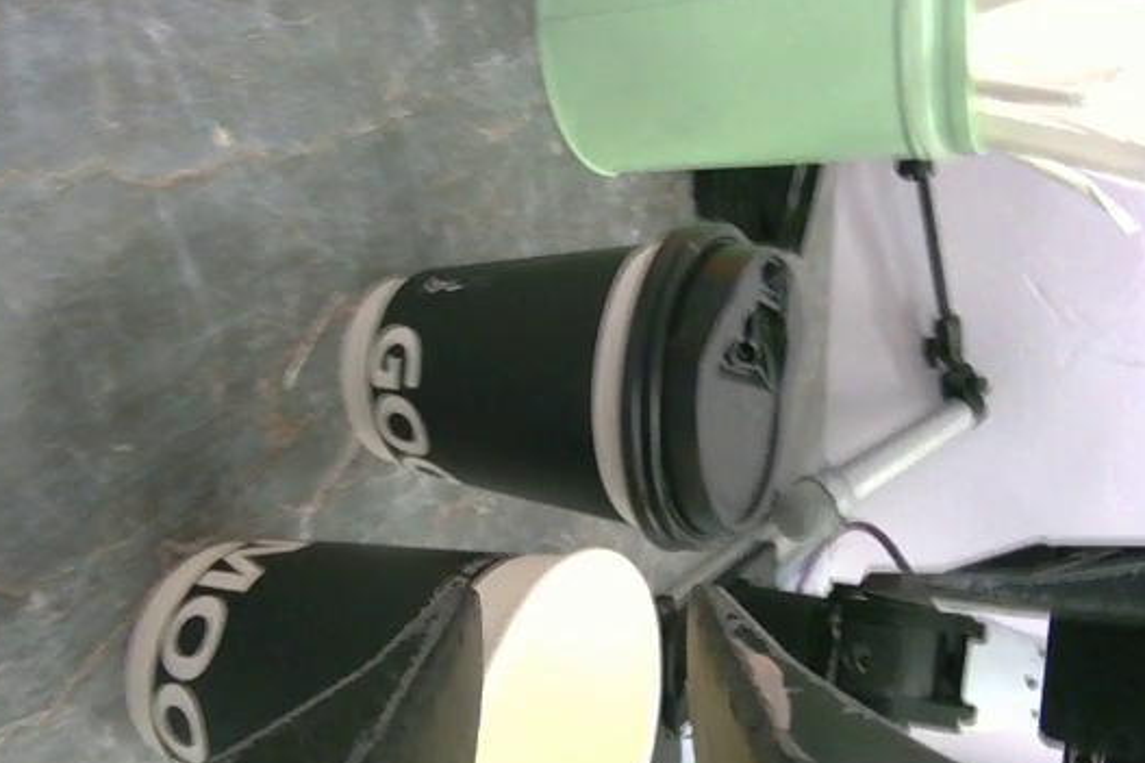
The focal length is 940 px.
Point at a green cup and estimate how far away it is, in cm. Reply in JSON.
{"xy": [728, 64], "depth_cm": 33.2}
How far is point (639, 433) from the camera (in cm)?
22.4
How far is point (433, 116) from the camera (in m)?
0.309
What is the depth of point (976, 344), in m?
0.789
